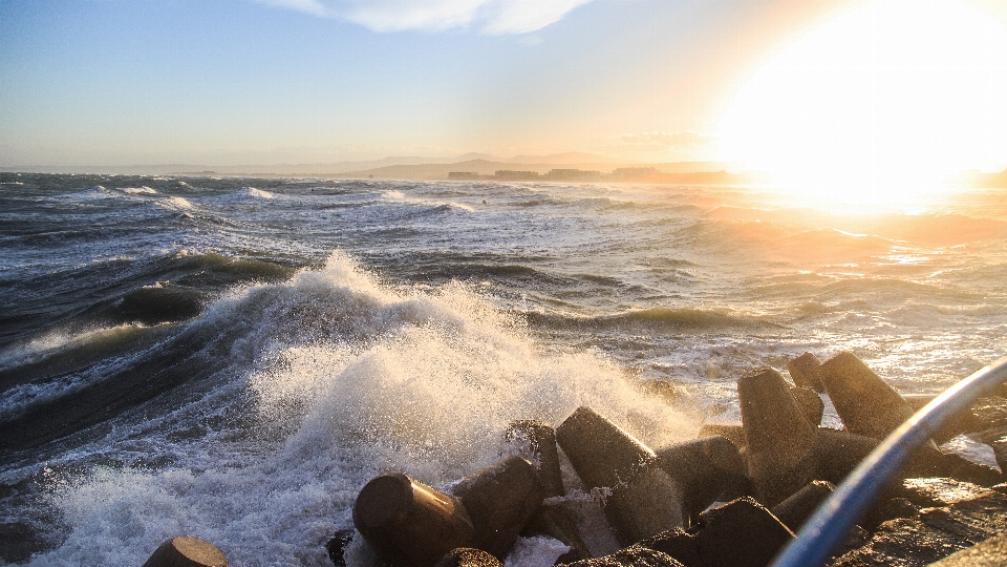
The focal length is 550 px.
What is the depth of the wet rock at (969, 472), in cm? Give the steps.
Edges: (942, 463), (1003, 480)
Actual size ≈ 36.0 cm
Apparent size = √((1003 - 942)² + (480 - 463)²) = 63 px
Depth = focal length · actual size / apparent size = 550 · 36.0 / 63 = 314.3 cm
